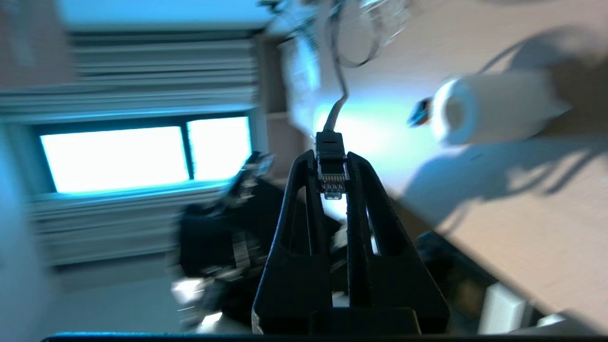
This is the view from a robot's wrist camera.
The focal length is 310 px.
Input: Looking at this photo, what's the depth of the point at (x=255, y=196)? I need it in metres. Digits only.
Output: 0.282
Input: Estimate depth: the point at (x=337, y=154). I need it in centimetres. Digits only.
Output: 12.5
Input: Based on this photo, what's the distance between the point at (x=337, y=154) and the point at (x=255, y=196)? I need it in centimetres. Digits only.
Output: 17.0
